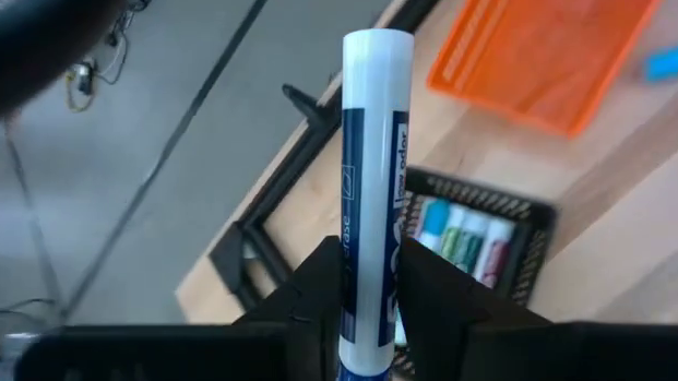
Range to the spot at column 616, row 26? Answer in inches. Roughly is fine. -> I'd say 10in.
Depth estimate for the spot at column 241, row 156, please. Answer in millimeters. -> Its depth is about 1697mm.
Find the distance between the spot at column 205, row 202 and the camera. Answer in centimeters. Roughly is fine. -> 179cm or so.
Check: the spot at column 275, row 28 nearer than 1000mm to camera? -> Nope.
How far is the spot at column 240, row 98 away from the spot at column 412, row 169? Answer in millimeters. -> Somewhere around 1630mm.
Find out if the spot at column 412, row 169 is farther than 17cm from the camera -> Yep.
